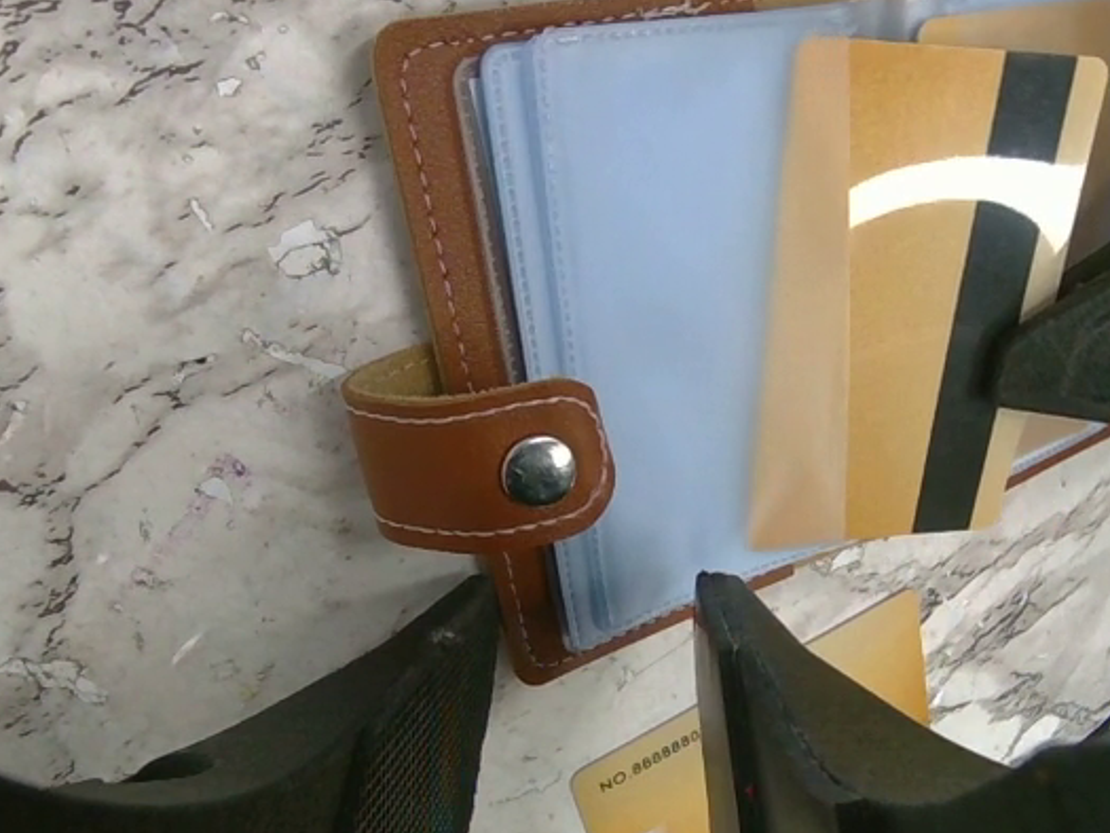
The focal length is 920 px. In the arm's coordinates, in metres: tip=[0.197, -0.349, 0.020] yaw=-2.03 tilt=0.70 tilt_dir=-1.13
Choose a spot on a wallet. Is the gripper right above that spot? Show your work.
Wallet: pixel (582, 138)
Spot straight below the gripper: (585, 585)
Gap right in the picture ≈ -0.001 m
Gap up in the picture ≈ 0.070 m
Picture right, in the arm's axes = (cos(yaw), sin(yaw)) = (cos(-2.03), sin(-2.03)) = (-0.443, -0.896)
Picture up, in the arm's axes = (-sin(yaw), cos(yaw)) = (0.896, -0.443)
Move = gap right * picture right + gap up * picture up = -0.001 * (-0.443, -0.896) + 0.070 * (0.896, -0.443) = (0.063, -0.030) m
New position = tip + move = (0.197, -0.349) + (0.063, -0.030) = (0.260, -0.379) m
Distance to move = sqrt(0.063^2 + (-0.030)^2) = 0.070 m
Lined up (within 0.02 m)? 0.070 >= 0.02, so no
